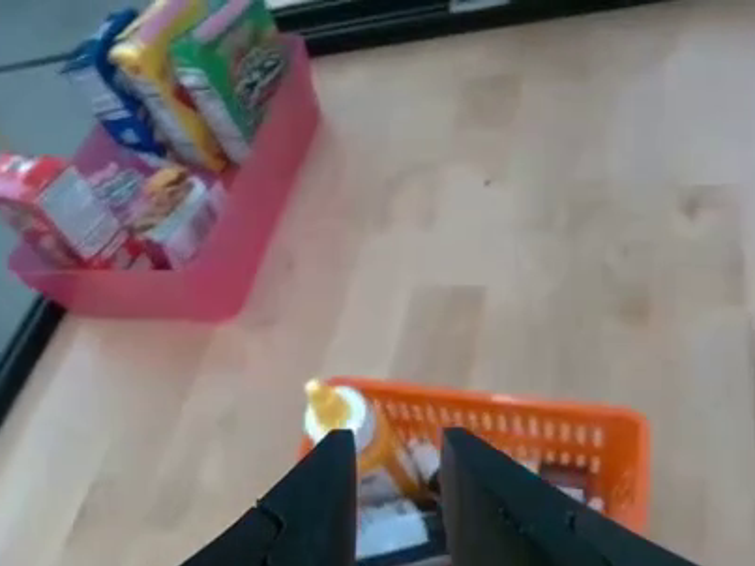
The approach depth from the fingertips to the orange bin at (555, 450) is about 15.7 centimetres.
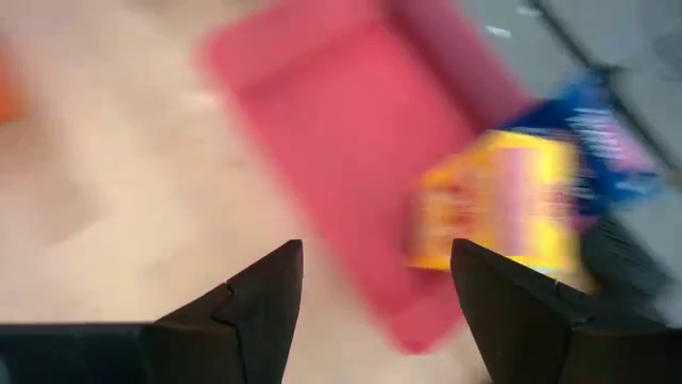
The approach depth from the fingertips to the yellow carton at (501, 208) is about 6.3 centimetres.
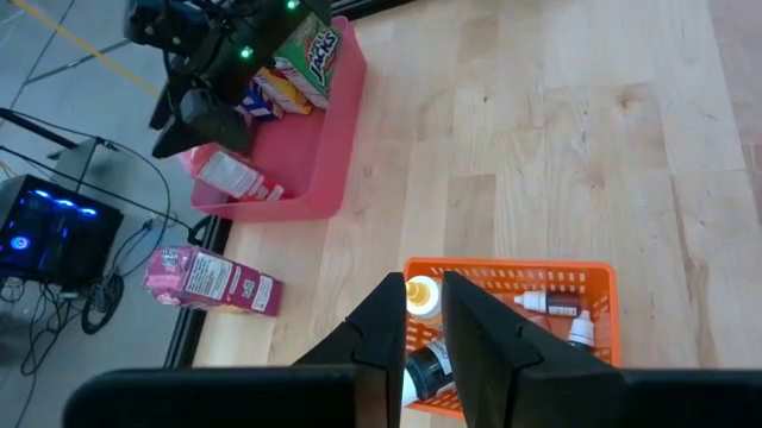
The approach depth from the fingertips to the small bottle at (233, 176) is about 30.8 centimetres.
